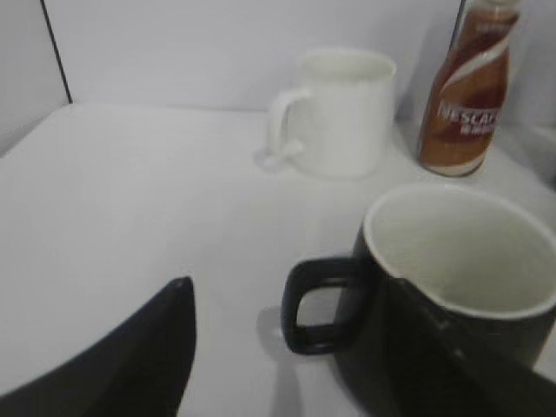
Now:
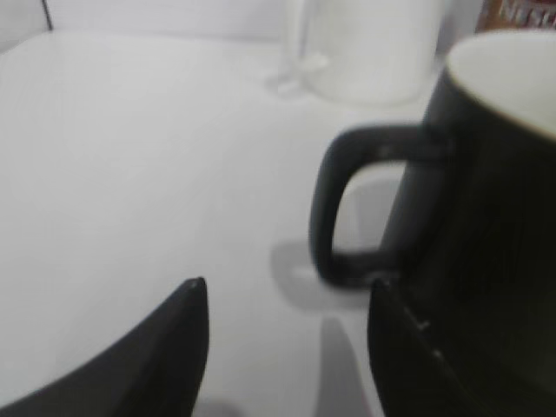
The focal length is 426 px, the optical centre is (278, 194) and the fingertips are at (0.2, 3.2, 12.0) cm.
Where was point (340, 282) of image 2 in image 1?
[301, 351]
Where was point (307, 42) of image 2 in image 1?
[289, 129]
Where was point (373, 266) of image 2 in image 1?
[325, 339]
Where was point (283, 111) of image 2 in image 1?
[269, 185]
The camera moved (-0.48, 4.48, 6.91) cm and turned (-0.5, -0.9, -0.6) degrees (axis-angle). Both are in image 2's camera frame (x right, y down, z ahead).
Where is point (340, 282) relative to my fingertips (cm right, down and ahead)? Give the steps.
Same point in image 1: (301, 351)
Lens distortion: small
Corrected for the turn = (301, 351) rotated by (0.5, 0.9, 0.6) degrees = (306, 347)
Disparity in y = 347 − 282 = 65 px
Pixels from centre = 347 − 194 = 153 px
Depth = (focal length × move down − pixels from centre × move ahead) / disparity = (426 × 4.48 − 153 × 6.91) / 65 = (1908.48 − 1057.23) / 65 = 851.25 / 65 = 13.1 cm
Right of the camera = (x − centre x) × depth / focal length = (340 − 278) × 13.1 / 426 = 1.9 cm
Down from the camera = (y − centre y) × depth / focal length = (282 − 194) × 13.1 / 426 = 2.7 cm
Offset = (right, down, depth) − fingertips = (1.9, 2.7, 13.1) − (0.2, 3.2, 12.0) = (1.7, -0.5, 1.1) cm
If I closed now, would that point be between the fingertips? maybe
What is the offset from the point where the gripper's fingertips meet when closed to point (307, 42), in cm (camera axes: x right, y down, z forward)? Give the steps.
Same point in image 1: (289, 129)
Lens distortion: small
Corrected for the turn = (289, 129) rotated by (0.5, 0.9, 0.6) degrees = (296, 125)
Disparity in y = 125 − 42 = 83 px
Pixels from centre = 125 − 194 = -69 px
Depth = (focal length × move down − pixels from centre × move ahead) / disparity = (426 × 4.48 − (-69) × 6.91) / 83 = (1908.48 − (-476.79)) / 83 = 2385.27 / 83 = 28.7 cm
Right of the camera = (x − centre x) × depth / focal length = (307 − 278) × 28.7 / 426 = 2.0 cm
Down from the camera = (y − centre y) × depth / focal length = (42 − 194) × 28.7 / 426 = -10.2 cm
Offset = (right, down, depth) − fingertips = (2.0, -10.2, 28.7) − (0.2, 3.2, 12.0) = (1.8, -13.4, 16.7) cm
If I closed now, would that point be between the fingertips? no
